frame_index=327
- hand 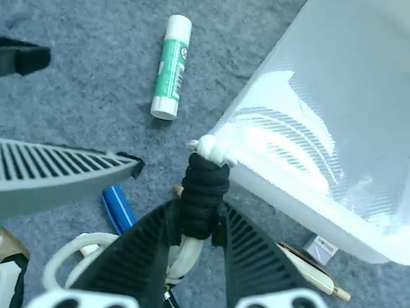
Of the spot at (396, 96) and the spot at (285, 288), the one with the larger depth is the spot at (396, 96).
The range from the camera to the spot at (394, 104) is 233 mm.
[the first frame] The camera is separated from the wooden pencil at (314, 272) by 198 mm.
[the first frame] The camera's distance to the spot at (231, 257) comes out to 93 mm.
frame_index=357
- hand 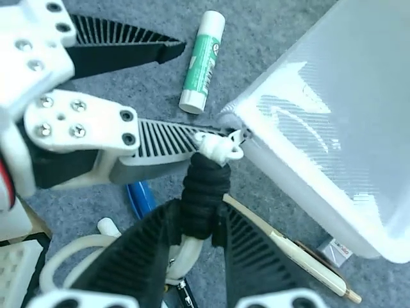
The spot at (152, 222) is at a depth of 112 mm.
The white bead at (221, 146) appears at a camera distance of 122 mm.
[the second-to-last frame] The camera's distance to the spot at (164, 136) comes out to 226 mm.
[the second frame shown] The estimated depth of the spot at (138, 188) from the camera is 214 mm.
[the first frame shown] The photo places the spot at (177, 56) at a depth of 222 mm.
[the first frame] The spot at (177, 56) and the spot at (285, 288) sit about 187 mm from each other.
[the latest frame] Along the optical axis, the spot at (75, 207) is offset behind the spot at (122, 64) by 68 mm.
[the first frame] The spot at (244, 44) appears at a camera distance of 243 mm.
